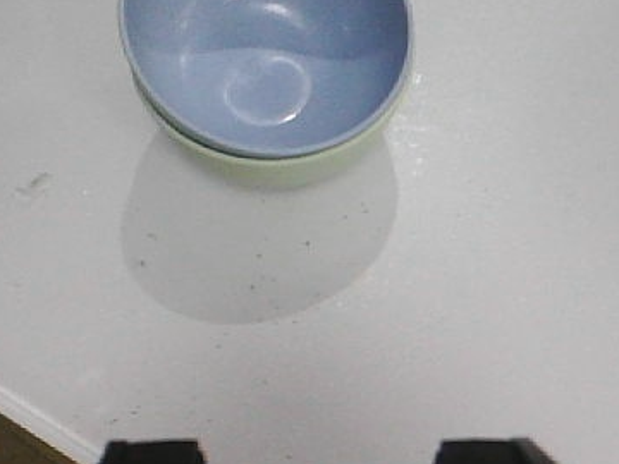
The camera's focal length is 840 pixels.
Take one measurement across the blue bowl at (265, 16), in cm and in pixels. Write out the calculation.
Physical size ≈ 13.4 cm
Edge pixels: (121, 26), (410, 26)
Size in pixels = 410 - 121 = 289 px
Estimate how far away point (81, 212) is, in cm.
42.8
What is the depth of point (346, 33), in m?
0.435
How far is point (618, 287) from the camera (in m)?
0.408
